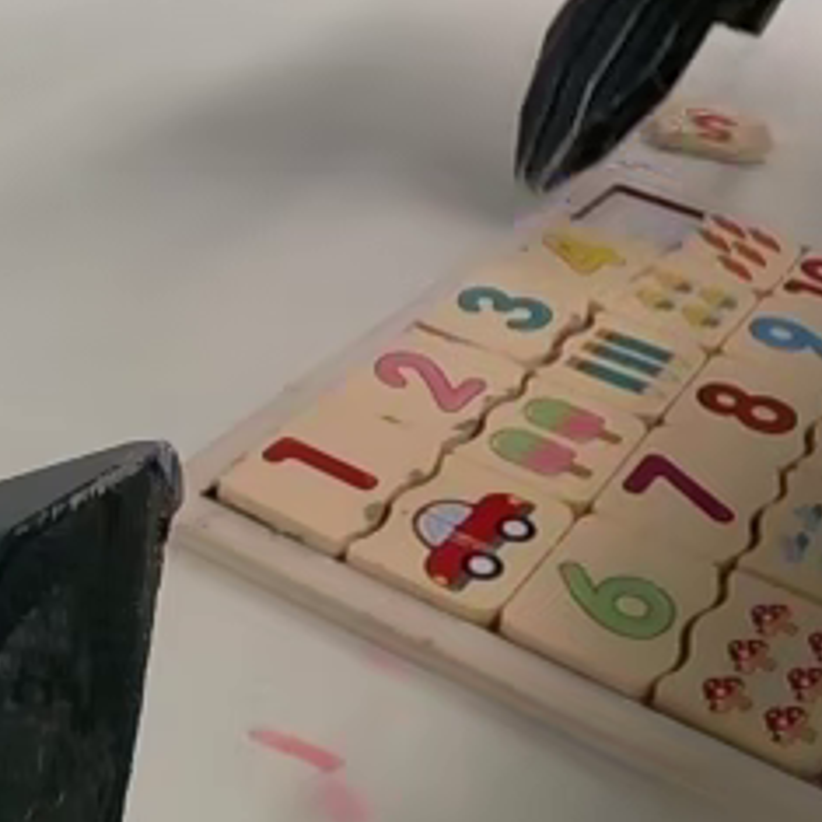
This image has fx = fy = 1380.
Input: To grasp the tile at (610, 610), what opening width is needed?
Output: Just about 0.026 metres.
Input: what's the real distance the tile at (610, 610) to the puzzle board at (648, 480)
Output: They're about 0.040 metres apart.
